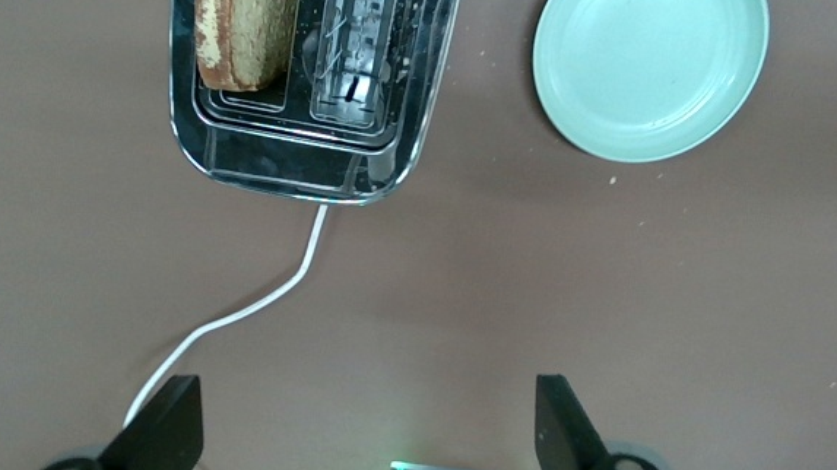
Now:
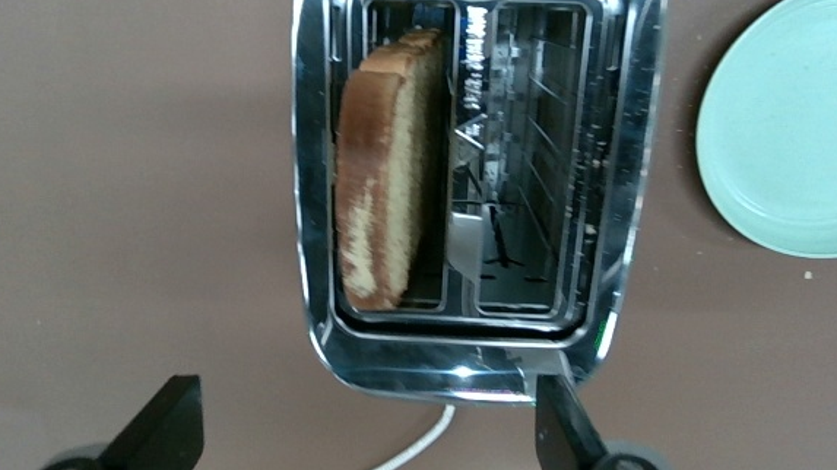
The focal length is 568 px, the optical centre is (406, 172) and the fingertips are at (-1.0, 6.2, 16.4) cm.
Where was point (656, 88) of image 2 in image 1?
out of view
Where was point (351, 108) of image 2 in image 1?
out of view
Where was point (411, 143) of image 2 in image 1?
out of view
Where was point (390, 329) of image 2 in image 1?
[238, 121]
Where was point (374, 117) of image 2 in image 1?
out of view
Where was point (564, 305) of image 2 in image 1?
[380, 121]
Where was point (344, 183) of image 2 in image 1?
out of view
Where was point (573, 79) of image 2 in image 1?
out of view
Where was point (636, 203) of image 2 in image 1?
[443, 42]
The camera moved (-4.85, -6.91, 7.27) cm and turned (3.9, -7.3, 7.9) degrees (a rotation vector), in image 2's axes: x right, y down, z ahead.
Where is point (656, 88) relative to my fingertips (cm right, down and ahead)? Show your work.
Same point in image 1: out of view, so can't triangulate
Depth by eye ~ 22.9 cm
Right of the camera = (x - centre x) * depth / focal length = (656 - 406) * 22.9 / 568 = 10.1 cm
Down from the camera = (y - centre y) * depth / focal length = (88 - 172) * 22.9 / 568 = -3.4 cm
From the fingertips = (right, down, depth) - fingertips = (10.1, -3.4, 22.9) - (-1.0, 6.2, 16.4) = (11.1, -9.6, 6.5) cm
Would the fingertips close on that exact spot? no
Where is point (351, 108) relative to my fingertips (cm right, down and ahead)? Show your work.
Same point in image 1: out of view, so can't triangulate
Depth by eye ~ 19.7 cm
Right of the camera = (x - centre x) * depth / focal length = (351 - 406) * 19.7 / 568 = -1.9 cm
Down from the camera = (y - centre y) * depth / focal length = (108 - 172) * 19.7 / 568 = -2.2 cm
From the fingertips = (right, down, depth) - fingertips = (-1.9, -2.2, 19.7) - (-1.0, 6.2, 16.4) = (-0.9, -8.4, 3.3) cm
Would the fingertips close on that exact spot? no
